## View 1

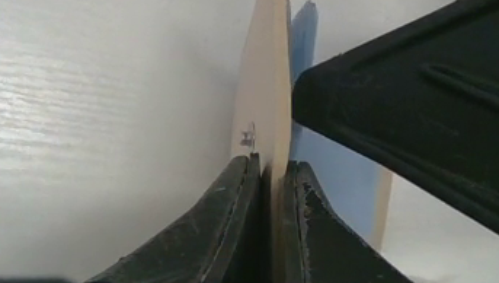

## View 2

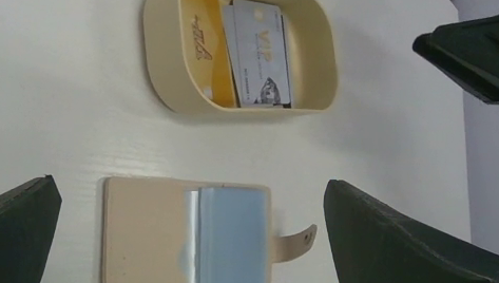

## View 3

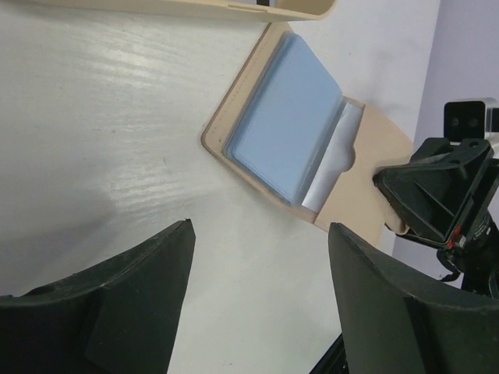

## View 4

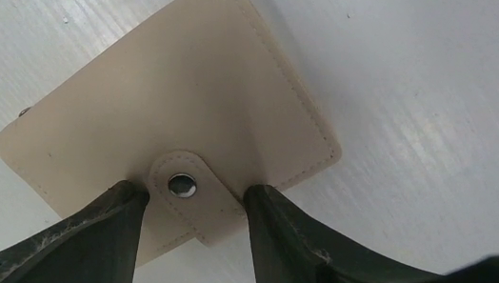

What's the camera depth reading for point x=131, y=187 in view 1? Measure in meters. 0.229 metres.
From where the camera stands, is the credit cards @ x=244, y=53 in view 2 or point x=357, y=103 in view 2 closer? The credit cards @ x=244, y=53 in view 2.
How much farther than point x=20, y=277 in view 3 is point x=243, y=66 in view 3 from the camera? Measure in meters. 0.074 metres.
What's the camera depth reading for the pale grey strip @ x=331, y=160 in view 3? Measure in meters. 0.245 metres.
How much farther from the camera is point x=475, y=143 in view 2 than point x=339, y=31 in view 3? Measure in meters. 0.569 metres.
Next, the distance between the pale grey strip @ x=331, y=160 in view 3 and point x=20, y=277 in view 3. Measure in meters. 0.193 metres.
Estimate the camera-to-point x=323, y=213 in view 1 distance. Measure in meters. 0.106 metres.
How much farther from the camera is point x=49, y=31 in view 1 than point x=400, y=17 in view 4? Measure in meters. 0.077 metres.
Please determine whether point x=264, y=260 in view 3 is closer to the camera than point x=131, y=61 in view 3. No.
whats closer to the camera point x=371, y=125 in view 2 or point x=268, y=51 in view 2 Point x=268, y=51 in view 2.
